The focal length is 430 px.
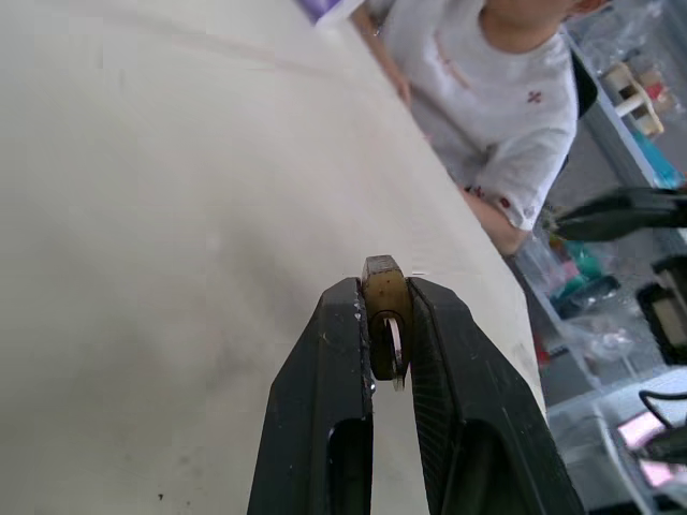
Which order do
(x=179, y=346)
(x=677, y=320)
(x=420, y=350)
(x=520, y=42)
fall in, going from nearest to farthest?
1. (x=420, y=350)
2. (x=179, y=346)
3. (x=677, y=320)
4. (x=520, y=42)

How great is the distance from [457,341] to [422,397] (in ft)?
0.04

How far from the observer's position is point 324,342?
72 mm

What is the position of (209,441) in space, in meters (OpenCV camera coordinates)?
(-0.032, 0.043, 0.100)

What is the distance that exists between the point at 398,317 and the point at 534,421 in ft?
0.12

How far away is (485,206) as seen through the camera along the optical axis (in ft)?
2.67

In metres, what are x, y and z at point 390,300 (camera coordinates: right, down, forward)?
(0.010, 0.009, 0.093)

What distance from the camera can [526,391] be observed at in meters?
0.07

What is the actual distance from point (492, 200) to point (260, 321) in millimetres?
784

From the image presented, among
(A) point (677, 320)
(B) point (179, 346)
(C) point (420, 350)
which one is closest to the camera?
(C) point (420, 350)

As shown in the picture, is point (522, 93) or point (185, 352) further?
point (522, 93)

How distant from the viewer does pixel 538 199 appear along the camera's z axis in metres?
0.82

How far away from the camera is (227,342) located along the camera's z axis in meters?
0.12

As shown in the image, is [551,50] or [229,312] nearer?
[229,312]

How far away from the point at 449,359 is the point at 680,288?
199mm

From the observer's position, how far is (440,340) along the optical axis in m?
0.07

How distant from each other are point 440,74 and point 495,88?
0.11 m

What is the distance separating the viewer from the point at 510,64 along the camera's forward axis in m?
0.79

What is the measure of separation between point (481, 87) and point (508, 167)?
0.540ft

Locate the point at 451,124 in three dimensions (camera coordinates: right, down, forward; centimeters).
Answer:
(22.3, -27.8, 86.0)

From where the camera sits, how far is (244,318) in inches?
5.18

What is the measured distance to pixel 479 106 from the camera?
0.82m

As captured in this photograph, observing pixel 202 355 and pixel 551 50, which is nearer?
pixel 202 355
